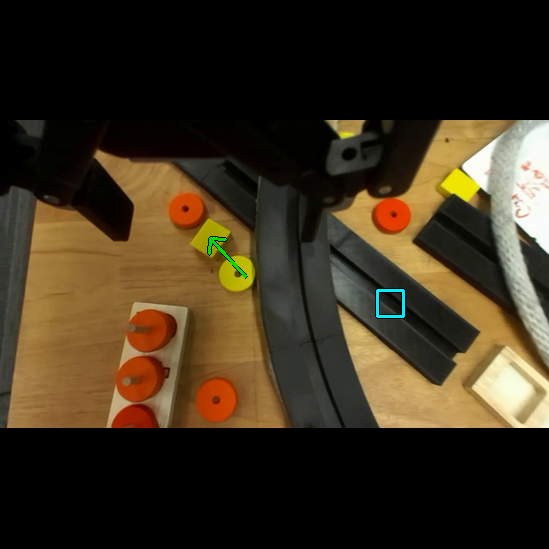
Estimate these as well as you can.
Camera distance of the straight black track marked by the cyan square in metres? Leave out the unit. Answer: 0.312
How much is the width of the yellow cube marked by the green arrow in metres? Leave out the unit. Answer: 0.029
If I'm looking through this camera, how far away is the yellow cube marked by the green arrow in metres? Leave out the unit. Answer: 0.317
